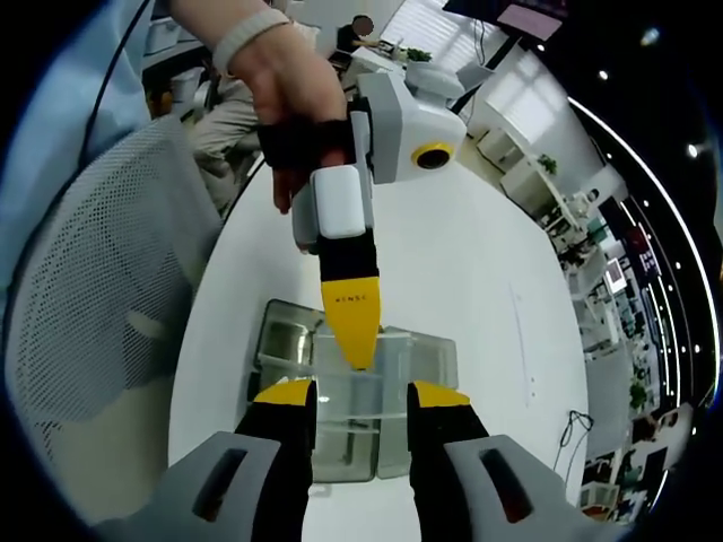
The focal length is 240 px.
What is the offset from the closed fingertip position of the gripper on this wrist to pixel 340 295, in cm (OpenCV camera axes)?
(-1.4, -5.3, -2.0)

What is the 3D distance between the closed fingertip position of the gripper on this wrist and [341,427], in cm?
12.7

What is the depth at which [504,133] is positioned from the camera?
124.32 inches

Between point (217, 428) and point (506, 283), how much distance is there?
57.7cm

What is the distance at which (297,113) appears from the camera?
11.0 cm

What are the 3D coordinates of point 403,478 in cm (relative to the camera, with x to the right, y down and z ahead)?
(4.8, 23.6, 20.2)

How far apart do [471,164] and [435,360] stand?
3.556 m

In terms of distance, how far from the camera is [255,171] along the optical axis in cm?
31.5

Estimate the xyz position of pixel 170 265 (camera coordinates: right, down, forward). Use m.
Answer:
(-0.201, -0.011, 0.190)

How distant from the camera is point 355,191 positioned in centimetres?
9.6

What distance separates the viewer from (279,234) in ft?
0.930

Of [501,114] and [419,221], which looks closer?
[419,221]

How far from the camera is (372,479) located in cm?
15.6

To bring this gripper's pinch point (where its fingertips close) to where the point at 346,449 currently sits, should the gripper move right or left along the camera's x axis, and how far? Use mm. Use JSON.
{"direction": "left", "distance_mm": 21}

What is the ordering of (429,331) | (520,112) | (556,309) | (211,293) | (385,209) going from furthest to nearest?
(520,112) > (556,309) > (385,209) > (429,331) > (211,293)

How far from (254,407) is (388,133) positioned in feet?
0.480

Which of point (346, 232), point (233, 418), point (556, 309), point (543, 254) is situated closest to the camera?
point (346, 232)

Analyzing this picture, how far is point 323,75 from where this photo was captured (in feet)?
0.317

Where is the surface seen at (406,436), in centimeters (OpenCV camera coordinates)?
(4.6, 16.9, 20.8)

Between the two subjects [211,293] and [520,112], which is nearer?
[211,293]

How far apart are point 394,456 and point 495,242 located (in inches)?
21.26

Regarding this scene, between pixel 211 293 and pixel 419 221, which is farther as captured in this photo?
pixel 419 221

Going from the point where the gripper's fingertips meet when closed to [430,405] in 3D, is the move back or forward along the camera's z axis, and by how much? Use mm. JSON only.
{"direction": "back", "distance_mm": 47}

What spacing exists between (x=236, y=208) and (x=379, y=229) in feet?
0.692

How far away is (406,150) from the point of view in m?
0.129

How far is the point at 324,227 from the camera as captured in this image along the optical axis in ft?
0.316

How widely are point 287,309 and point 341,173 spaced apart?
14.6 centimetres
